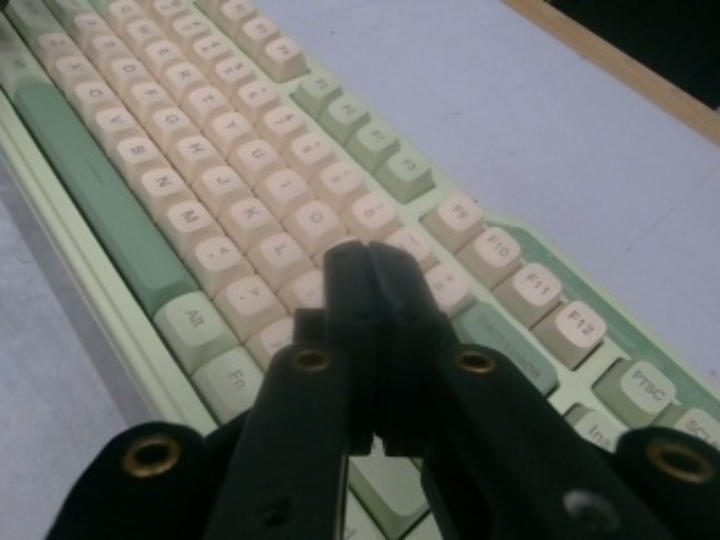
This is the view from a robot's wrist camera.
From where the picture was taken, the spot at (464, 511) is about 66 mm away.
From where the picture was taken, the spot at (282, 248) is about 167 mm away.
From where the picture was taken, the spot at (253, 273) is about 161 mm away.
